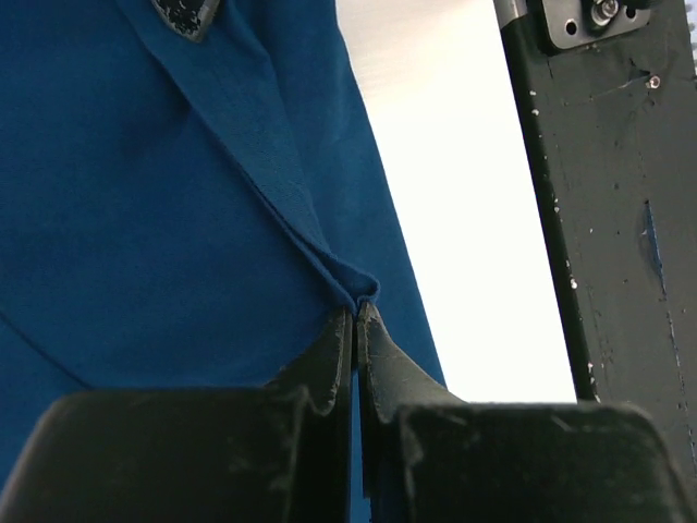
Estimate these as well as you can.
### Compute the norm of the vector from the spot at pixel <168, 100> to the spot at pixel <596, 365>. In mm, please.
Straight line: 270 mm.

### From the camera, how far is the spot at pixel <596, 365>? In mm, please.
The camera is 254 mm from the spot at pixel <596, 365>.

### What depth does the camera see the spot at pixel <221, 411> at? In mm, please.
Depth: 33 mm.

### Camera-to-spot at pixel <168, 100> range? In mm, please.
Roughly 167 mm from the viewpoint.

### Estimate depth: the spot at pixel <144, 105>. In mm, please.
Estimated at 165 mm.

